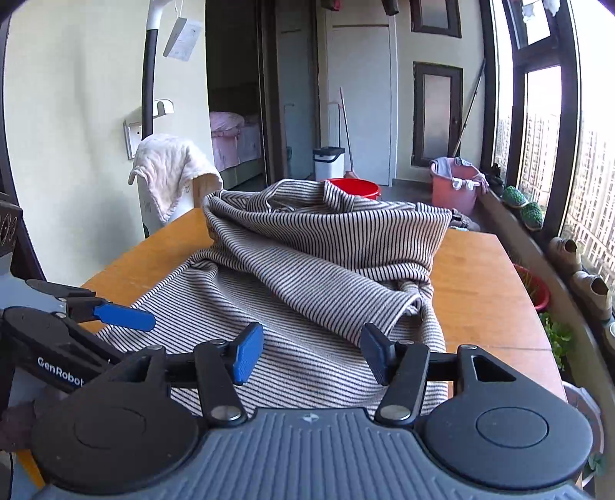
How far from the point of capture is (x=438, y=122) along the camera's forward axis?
2.116 metres

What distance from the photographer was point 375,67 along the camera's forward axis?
6.540ft

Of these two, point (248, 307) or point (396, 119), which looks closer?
point (248, 307)

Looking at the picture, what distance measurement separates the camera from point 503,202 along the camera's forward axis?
150.5 centimetres

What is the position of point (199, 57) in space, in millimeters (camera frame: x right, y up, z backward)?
(-399, 736, -787)

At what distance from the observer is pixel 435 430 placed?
48mm

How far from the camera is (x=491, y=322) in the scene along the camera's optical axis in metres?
0.244

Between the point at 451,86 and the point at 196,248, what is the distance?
2496 millimetres

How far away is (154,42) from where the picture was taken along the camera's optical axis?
16.39 inches

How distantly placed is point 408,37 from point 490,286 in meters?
2.517

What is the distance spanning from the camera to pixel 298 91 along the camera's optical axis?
2.229 metres

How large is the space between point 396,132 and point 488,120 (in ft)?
2.779

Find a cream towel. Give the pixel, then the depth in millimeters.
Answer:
(169, 169), 508 millimeters

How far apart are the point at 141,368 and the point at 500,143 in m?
2.558

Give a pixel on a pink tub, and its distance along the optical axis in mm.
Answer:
[454, 189], 1732 mm

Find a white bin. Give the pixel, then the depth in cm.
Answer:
(329, 164), 196.9 cm

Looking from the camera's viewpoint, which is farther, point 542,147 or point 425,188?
point 425,188

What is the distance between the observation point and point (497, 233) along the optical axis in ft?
4.963

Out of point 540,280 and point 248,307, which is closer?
point 248,307

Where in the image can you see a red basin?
(356,189)

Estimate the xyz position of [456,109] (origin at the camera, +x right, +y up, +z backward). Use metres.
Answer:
(1.254, 1.302, -1.983)
